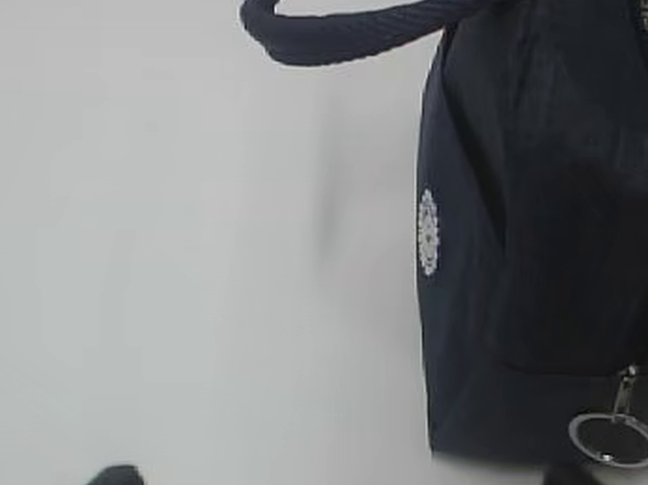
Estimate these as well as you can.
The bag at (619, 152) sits 23 cm from the camera.
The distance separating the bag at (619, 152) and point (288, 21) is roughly 12 cm.
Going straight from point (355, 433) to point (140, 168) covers 19 cm.
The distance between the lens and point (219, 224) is 45 cm.
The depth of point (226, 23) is 55 cm.
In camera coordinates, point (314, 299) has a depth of 41 cm.
